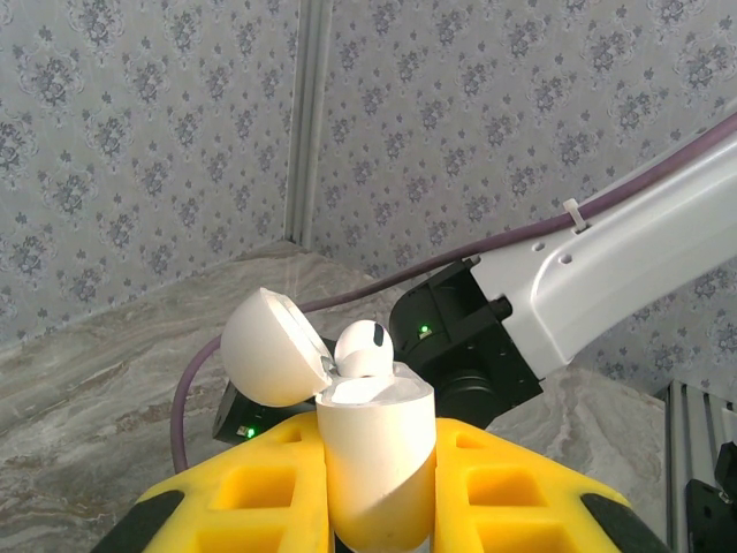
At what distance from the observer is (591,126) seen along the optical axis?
63.9 cm

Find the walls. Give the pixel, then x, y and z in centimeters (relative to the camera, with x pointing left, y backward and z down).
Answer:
(116, 128), at (33.1, -57.6, -19.1)

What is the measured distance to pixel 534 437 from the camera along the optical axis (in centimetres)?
53.6

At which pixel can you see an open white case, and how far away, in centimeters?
(374, 408), 7.2 centimeters

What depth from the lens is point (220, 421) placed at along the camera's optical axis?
0.809 ft

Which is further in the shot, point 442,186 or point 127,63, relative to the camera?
point 442,186

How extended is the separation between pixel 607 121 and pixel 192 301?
65.3 centimetres

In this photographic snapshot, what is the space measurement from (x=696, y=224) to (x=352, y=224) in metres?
0.72

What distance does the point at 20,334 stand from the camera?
558mm

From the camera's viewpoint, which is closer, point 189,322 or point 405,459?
point 405,459

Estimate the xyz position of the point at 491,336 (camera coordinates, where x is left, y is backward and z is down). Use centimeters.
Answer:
(-5.7, -22.0, 2.9)

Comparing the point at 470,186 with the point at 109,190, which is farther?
the point at 470,186

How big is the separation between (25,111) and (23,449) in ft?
1.16

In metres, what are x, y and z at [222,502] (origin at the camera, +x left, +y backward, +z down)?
(0.021, -0.063, 0.032)

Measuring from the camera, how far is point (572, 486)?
6.4cm

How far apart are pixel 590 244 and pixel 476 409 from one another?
9.8 cm

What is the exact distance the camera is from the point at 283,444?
0.08m

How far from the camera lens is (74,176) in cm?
55.1

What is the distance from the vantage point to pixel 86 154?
0.56 meters
